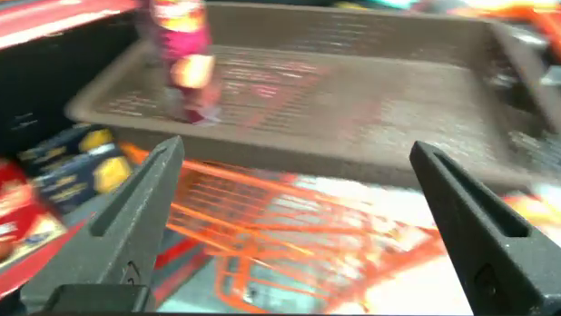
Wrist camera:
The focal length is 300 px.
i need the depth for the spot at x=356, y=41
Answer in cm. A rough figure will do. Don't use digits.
fifty-three centimetres

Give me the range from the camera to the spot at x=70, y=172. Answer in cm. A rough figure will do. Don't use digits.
sixty-one centimetres

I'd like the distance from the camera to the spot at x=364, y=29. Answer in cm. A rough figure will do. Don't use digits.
fifty-two centimetres

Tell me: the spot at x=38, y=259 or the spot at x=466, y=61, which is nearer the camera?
the spot at x=466, y=61

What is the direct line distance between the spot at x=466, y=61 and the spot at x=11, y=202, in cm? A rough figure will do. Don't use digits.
eighty-five centimetres

